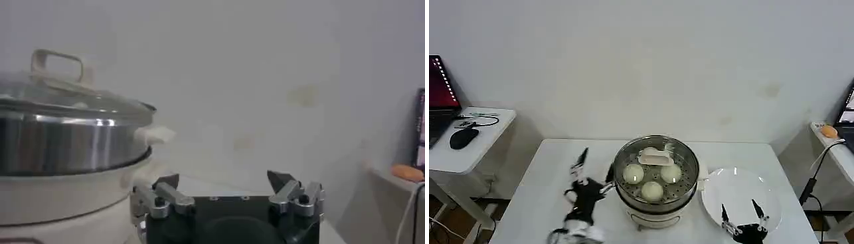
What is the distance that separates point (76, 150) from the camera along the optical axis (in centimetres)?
23.5

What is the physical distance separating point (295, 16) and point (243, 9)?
14.9 centimetres

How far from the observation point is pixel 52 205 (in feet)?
0.77

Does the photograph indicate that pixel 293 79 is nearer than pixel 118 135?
No

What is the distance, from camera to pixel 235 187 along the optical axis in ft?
2.20

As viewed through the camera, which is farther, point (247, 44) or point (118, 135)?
point (247, 44)

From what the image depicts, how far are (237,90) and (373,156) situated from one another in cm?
45.7

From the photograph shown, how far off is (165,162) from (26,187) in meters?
0.47

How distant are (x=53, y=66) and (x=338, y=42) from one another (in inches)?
33.77

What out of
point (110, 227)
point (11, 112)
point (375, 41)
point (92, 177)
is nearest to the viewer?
point (11, 112)

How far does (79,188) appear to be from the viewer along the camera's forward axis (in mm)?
246

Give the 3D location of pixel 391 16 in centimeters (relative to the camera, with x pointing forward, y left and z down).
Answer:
(60.5, -50.4, -30.8)

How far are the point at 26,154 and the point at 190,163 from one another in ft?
1.61

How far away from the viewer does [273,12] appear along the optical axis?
2.023ft

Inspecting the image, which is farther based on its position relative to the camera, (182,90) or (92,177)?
(182,90)

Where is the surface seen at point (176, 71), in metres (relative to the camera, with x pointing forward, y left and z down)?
(0.648, 0.111, -0.161)

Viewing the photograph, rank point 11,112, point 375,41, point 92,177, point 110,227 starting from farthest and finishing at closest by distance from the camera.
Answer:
point 375,41, point 110,227, point 92,177, point 11,112

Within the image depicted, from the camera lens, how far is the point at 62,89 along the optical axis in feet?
0.88

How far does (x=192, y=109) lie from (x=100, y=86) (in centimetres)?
29.5

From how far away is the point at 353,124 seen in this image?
63.9cm

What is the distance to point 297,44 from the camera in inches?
24.51

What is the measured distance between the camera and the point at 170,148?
0.68 metres

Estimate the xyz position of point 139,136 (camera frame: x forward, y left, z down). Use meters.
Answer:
(0.292, 0.101, 0.015)
